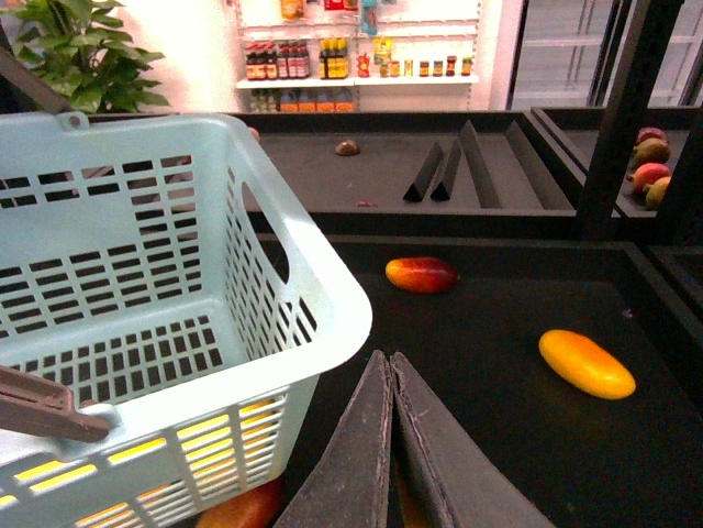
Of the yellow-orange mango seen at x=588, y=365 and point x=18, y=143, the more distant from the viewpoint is the yellow-orange mango seen at x=588, y=365.
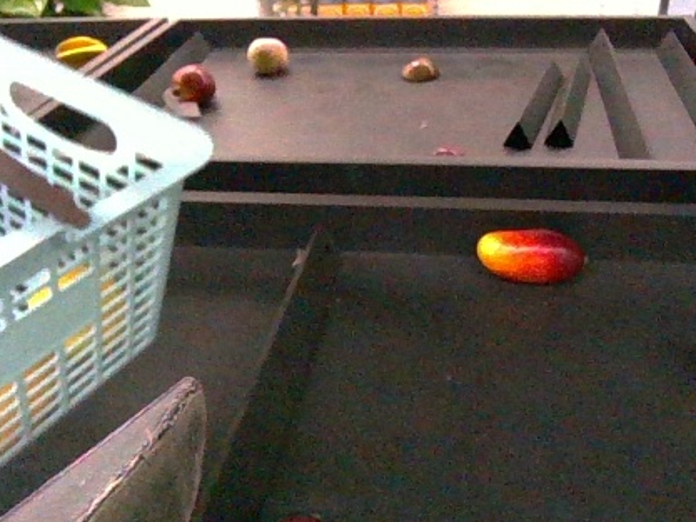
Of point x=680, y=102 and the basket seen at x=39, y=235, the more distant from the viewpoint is point x=680, y=102.
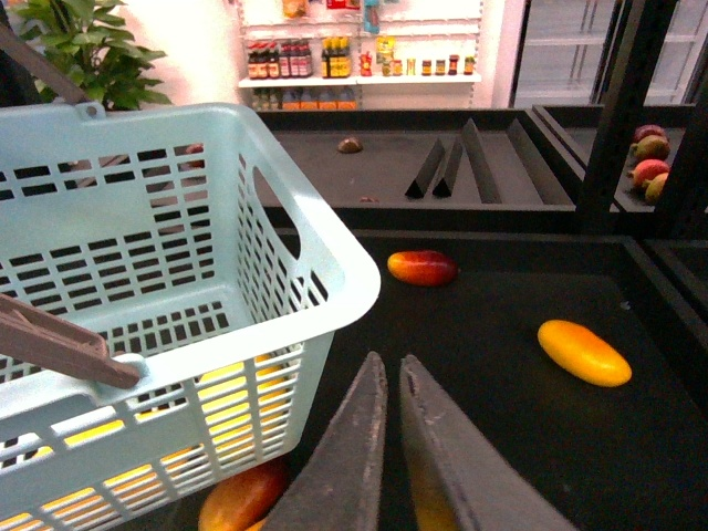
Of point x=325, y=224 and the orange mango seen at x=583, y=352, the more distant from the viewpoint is the orange mango seen at x=583, y=352.
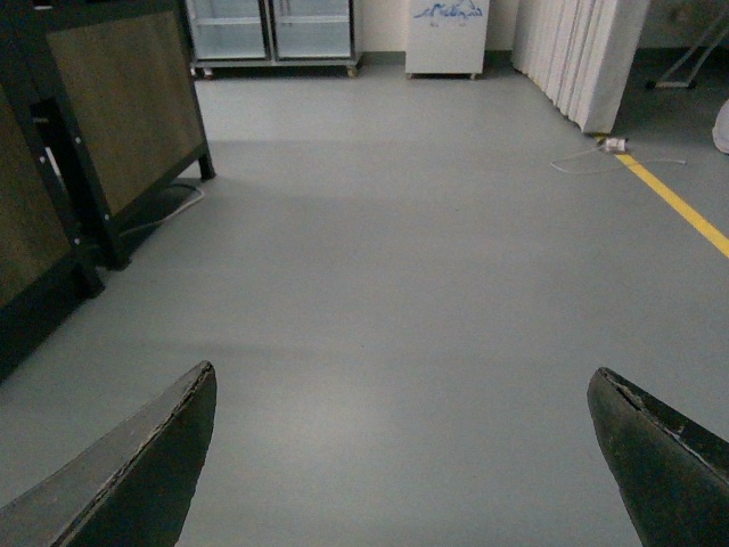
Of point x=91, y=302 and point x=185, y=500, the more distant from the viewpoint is point x=91, y=302.
